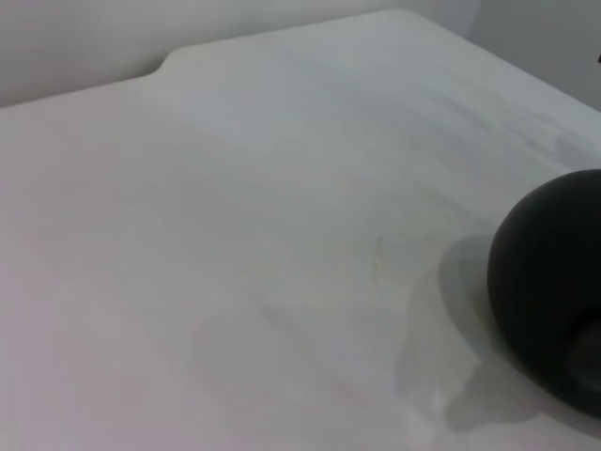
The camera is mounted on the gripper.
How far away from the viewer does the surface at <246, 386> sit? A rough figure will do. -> Roughly 24 centimetres.
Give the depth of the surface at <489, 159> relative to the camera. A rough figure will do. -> Close to 47 centimetres.
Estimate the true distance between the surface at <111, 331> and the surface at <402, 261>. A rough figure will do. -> About 17 centimetres, straight-line.
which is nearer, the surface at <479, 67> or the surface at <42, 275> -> That would be the surface at <42, 275>.
